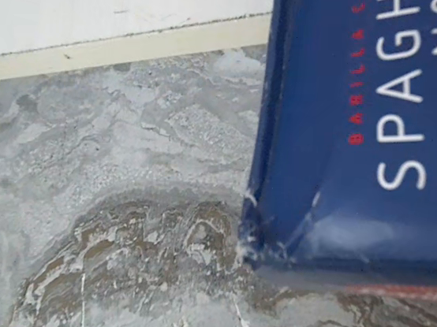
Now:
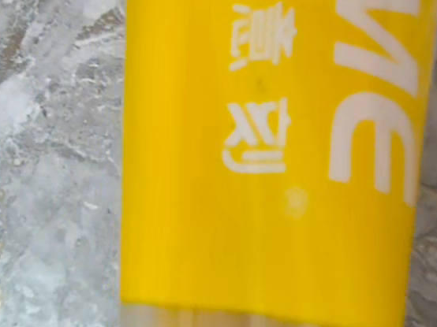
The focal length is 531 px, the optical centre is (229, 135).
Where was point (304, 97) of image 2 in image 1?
out of view
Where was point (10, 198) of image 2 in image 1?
out of view
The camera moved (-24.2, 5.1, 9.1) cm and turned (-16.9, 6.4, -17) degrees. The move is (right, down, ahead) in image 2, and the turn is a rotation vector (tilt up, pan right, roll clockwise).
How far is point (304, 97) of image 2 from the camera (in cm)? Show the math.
Match in image 1: out of view, so can't triangulate
Estimated depth ≈ 6.8 cm
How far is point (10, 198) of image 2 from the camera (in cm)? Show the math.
Match in image 1: out of view, so can't triangulate
Estimated depth ≈ 14.5 cm
